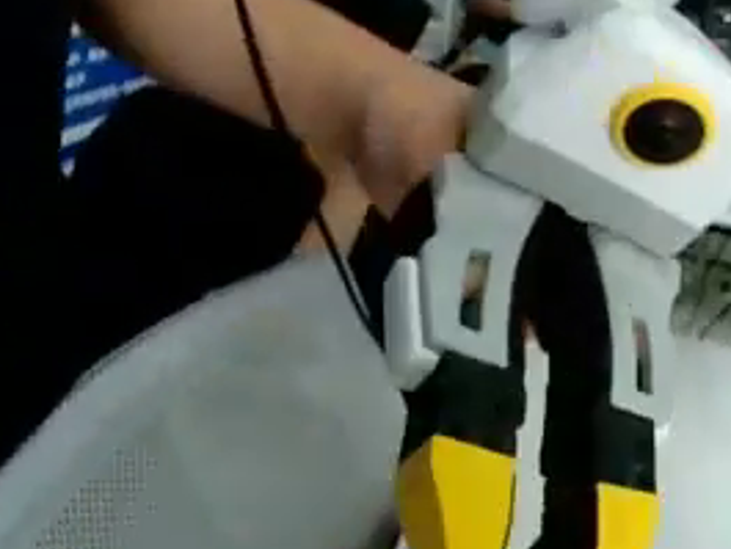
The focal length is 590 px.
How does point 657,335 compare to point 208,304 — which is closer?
point 657,335

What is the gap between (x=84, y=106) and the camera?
136.7 centimetres

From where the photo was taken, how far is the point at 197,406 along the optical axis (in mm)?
281

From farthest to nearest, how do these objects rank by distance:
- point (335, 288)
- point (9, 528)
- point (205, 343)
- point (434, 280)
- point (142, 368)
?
point (335, 288), point (205, 343), point (142, 368), point (9, 528), point (434, 280)

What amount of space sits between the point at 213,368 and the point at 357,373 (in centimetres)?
10.8

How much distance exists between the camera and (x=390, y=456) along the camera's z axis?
0.376 meters

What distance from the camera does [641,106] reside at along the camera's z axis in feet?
0.415

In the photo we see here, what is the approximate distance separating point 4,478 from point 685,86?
0.847ft

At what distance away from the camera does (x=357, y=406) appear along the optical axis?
36.5 cm

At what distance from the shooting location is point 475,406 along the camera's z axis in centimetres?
13.4

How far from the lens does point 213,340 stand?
11.69 inches

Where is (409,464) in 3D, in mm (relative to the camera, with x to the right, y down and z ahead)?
(10, 45, 134)

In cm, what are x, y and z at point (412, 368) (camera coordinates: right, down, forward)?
(1.1, 2.3, 14.0)

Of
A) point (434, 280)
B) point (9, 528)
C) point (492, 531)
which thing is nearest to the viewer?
point (492, 531)

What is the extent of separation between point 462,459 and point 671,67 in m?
0.106

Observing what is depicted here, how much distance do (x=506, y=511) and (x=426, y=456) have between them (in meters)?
0.024

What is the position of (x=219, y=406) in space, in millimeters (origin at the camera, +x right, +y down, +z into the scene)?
(-77, 64, 290)

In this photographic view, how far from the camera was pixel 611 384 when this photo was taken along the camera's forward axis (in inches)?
5.81

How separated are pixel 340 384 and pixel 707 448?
0.300 m

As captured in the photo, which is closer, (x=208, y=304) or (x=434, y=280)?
(x=434, y=280)

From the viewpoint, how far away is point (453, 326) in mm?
141

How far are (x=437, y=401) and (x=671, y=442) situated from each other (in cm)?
36.9

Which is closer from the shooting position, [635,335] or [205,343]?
[635,335]
